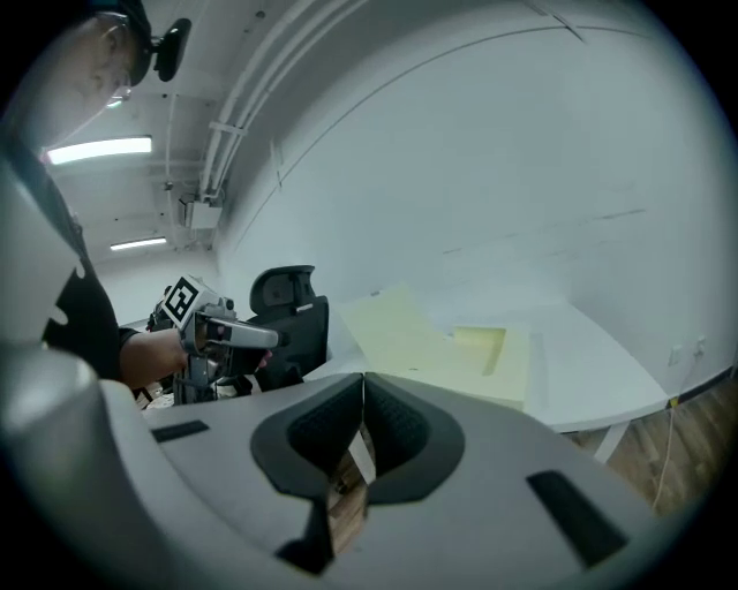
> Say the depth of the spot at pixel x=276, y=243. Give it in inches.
Around 65.0 in
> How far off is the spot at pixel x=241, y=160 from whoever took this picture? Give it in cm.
Around 198.9 cm
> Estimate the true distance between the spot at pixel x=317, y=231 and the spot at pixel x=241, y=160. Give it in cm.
Around 237.6 cm
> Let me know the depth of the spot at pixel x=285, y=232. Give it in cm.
Around 151.1 cm
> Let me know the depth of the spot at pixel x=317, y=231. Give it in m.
Around 1.243 m
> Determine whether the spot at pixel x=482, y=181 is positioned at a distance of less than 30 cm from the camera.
No
